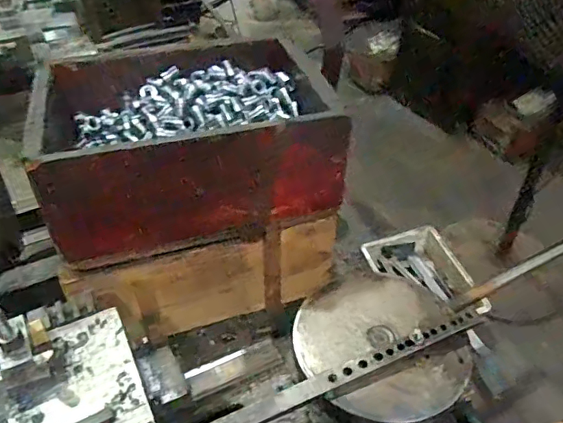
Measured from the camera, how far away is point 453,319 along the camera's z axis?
0.57 metres

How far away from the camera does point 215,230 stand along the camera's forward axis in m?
0.65

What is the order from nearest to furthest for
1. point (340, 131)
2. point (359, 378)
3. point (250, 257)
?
point (359, 378), point (340, 131), point (250, 257)

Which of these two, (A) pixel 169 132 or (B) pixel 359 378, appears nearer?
(B) pixel 359 378

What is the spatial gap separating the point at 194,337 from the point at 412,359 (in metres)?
0.31

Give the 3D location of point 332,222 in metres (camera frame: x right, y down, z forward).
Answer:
(0.072, 0.016, 0.731)

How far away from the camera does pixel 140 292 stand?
65.2cm

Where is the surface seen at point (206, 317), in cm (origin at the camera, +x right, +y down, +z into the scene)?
(-10.4, 14.7, 71.5)

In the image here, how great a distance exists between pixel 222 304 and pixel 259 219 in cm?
14.7

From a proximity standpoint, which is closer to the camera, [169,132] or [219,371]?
[219,371]

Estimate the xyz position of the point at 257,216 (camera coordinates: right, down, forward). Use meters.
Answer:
(-0.030, 0.006, 0.638)

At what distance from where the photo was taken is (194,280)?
2.225ft

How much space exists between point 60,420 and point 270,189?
0.32 meters

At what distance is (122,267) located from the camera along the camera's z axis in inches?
24.78

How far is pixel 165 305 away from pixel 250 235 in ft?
0.49

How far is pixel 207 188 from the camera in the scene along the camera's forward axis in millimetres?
601

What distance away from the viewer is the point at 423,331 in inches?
21.98

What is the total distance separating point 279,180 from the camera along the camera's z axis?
608mm

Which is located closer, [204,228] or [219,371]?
[219,371]

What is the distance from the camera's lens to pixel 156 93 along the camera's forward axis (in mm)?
705

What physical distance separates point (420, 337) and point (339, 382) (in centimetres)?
9.9

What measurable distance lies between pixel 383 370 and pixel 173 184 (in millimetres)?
306

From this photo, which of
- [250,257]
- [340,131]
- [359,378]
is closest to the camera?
[359,378]
